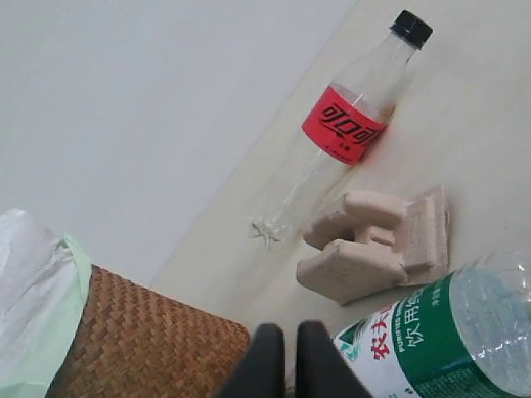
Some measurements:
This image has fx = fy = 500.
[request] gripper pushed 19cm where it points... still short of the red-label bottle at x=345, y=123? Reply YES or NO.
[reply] YES
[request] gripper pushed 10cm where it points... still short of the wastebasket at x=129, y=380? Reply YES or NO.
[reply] YES
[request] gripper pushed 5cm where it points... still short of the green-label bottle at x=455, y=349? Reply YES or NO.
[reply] YES
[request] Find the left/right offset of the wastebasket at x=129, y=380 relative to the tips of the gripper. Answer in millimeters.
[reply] left 122mm
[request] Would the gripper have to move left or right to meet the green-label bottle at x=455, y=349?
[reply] right
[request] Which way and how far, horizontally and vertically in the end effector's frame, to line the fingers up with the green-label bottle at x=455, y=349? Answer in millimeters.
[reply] right 75mm, down 59mm
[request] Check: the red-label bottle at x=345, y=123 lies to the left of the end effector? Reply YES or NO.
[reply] NO
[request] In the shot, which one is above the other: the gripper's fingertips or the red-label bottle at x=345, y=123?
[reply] the red-label bottle at x=345, y=123
